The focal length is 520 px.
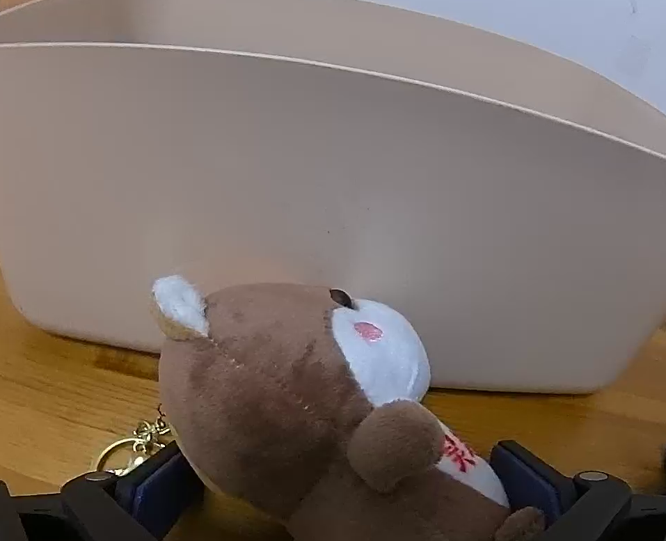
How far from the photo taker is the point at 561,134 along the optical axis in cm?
12.0

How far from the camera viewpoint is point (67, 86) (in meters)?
0.114

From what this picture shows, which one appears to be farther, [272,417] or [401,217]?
[401,217]

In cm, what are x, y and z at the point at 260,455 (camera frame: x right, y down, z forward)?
(-1.6, 3.9, 10.6)

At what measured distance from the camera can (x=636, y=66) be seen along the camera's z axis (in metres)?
0.388

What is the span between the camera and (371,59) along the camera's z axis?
0.995 ft

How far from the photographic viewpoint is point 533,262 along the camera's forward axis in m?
0.149

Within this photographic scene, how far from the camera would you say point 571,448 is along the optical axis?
0.621ft

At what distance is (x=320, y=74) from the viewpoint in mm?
112

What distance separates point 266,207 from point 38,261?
84 millimetres

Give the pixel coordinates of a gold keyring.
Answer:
(127, 450)

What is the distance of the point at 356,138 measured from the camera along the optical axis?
123 millimetres

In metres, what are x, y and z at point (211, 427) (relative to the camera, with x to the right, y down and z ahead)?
(-0.026, 0.033, 0.106)

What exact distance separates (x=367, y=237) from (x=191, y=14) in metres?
0.224

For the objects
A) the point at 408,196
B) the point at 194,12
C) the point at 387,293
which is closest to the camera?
the point at 408,196

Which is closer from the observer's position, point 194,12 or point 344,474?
point 344,474

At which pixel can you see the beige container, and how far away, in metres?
(335, 202), 0.136 metres

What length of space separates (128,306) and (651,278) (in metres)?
0.179
